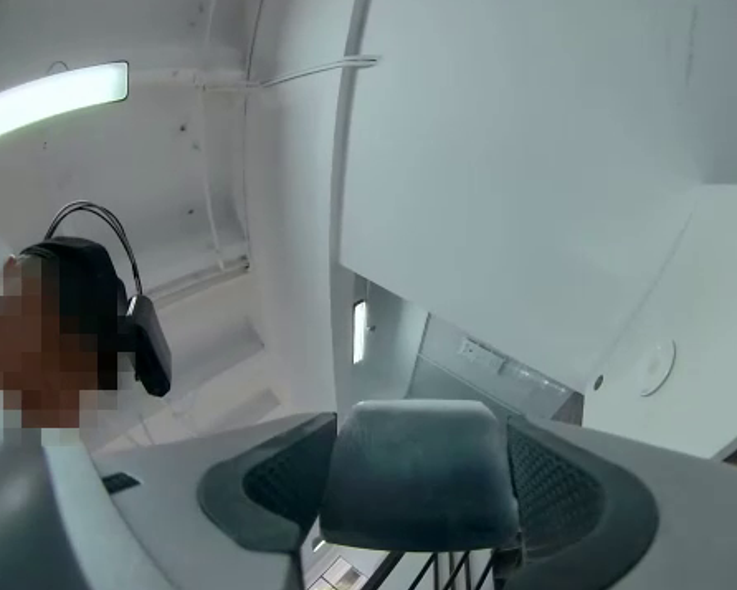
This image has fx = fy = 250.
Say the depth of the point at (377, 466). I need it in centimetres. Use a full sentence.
The point at (377, 466) appears at a camera distance of 7.9 cm.
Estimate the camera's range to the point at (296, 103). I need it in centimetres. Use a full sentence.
The camera sees the point at (296, 103) at a depth of 119.0 cm.
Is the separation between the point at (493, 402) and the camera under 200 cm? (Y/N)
N
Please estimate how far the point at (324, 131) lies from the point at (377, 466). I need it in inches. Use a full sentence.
In the real scene, the point at (324, 131) and the point at (377, 466) are separated by 54.1 in, point to point.
